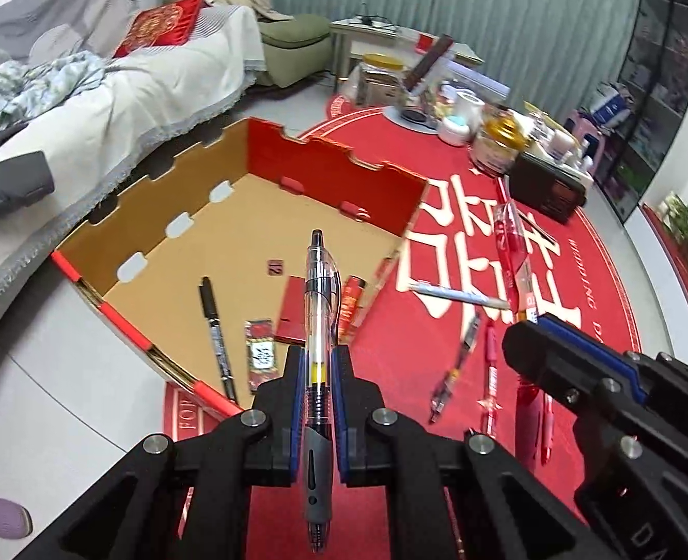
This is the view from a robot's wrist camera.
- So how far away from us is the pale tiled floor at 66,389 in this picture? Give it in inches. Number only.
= 21
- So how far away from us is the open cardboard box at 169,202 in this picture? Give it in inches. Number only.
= 12
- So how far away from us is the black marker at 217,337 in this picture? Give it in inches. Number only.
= 10
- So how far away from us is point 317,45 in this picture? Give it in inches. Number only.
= 67
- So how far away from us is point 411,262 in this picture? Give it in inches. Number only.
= 14
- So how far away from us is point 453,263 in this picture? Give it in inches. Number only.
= 15
